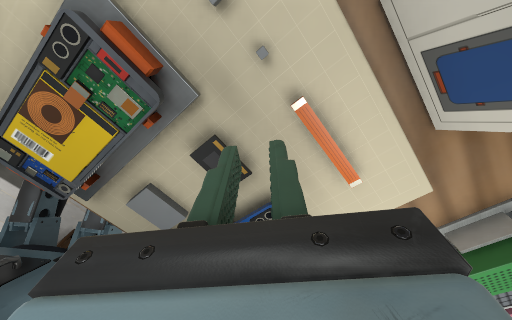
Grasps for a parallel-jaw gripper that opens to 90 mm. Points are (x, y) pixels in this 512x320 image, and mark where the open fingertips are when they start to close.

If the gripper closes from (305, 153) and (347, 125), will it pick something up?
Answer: Yes

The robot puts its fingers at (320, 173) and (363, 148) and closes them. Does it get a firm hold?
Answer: Yes

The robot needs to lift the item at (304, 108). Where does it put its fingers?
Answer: [[311, 153], [344, 132]]

